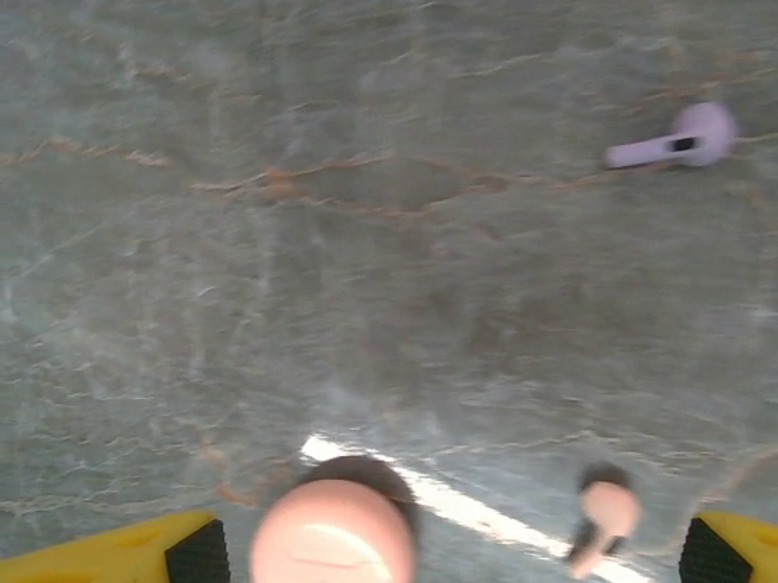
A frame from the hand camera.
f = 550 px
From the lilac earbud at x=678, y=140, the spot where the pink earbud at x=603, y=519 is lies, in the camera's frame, 16 mm left, 106 mm down and 15 mm forward.
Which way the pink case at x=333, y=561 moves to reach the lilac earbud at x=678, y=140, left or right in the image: right.
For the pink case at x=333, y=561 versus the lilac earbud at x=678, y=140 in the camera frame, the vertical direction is down.
